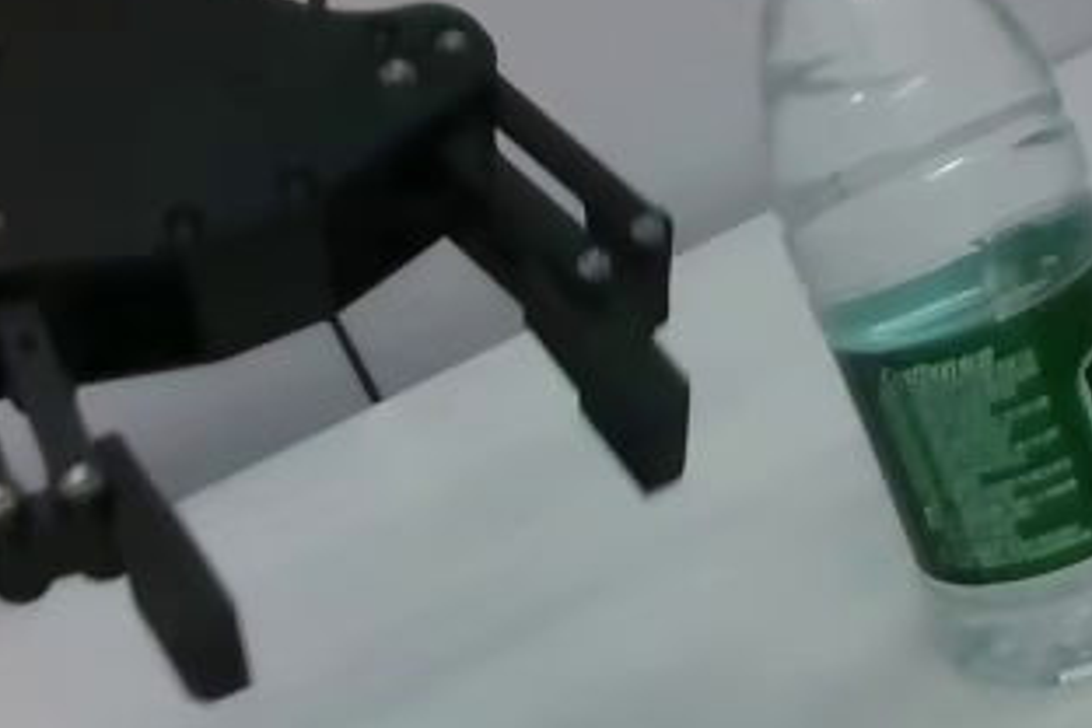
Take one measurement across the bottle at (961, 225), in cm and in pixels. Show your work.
True size ≈ 5.6 cm
Edges: (804, 275), (1088, 185)
Apparent size = sqrt((1088 - 804)^2 + (275 - 185)^2) = 298 px
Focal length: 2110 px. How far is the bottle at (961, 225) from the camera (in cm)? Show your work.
Distance from the camera = focal length * true size / apparent size = 2110 * 5.6 / 298 = 39.7 cm
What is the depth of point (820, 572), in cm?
53.2
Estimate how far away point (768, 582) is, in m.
0.537
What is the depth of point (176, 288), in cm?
33.0
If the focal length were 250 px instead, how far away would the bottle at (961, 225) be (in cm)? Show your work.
Distance from the camera = focal length * true size / apparent size = 250 * 5.6 / 298 = 4.7 cm
